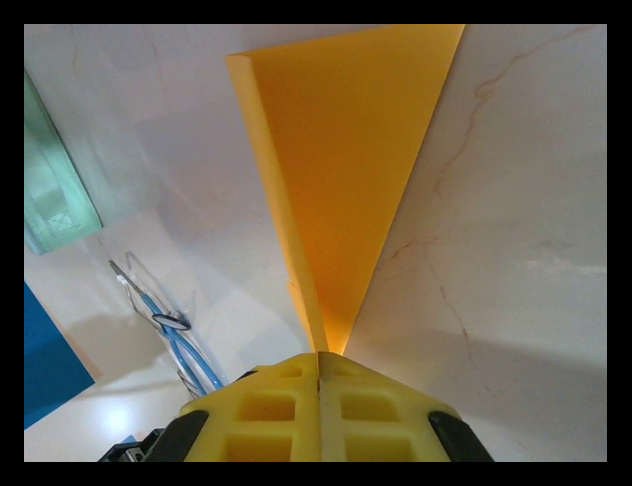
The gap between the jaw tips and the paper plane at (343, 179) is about 2 inches.
